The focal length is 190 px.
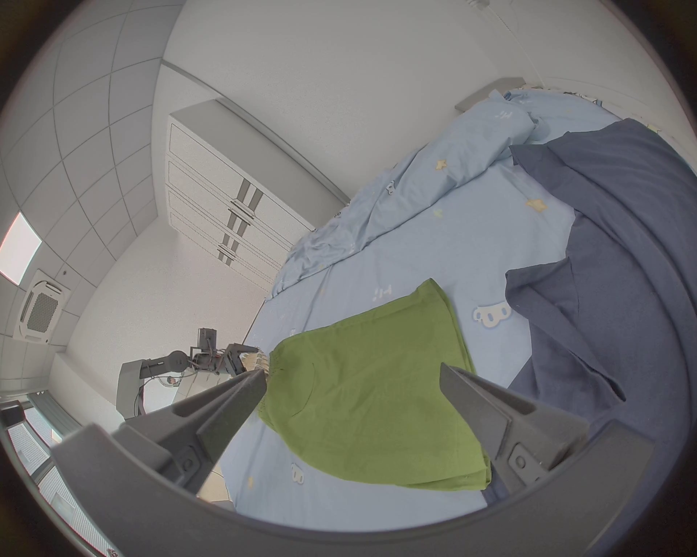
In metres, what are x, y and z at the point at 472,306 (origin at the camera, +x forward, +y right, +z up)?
(0.228, 0.172, -0.038)

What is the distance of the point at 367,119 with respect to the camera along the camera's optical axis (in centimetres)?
108.0

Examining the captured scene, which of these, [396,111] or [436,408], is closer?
[436,408]

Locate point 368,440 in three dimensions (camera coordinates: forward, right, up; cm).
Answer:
(20.4, 2.8, -21.8)

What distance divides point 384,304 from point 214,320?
2.969 metres

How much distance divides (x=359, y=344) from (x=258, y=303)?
2.661 m

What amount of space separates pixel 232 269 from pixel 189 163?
1493 millimetres

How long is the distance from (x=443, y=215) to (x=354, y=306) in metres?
0.298

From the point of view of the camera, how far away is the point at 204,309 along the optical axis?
2.349 metres

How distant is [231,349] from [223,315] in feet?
8.490

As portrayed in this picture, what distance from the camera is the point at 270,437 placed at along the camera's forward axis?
14.47 inches

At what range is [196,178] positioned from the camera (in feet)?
3.945

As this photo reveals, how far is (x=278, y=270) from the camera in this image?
6.562ft

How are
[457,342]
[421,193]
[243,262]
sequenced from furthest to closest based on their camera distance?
[243,262], [421,193], [457,342]

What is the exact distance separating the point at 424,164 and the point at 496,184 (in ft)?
0.749

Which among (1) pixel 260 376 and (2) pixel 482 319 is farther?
(2) pixel 482 319

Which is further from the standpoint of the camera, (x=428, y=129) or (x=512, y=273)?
(x=428, y=129)

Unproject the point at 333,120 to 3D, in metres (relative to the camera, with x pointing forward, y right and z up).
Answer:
(1.139, -0.103, 1.173)

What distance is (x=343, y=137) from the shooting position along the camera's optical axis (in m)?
1.227

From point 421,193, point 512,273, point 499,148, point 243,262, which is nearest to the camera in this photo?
point 512,273

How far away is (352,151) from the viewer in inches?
51.60

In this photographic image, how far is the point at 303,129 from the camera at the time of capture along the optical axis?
1.226 metres

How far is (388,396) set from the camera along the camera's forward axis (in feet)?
0.790
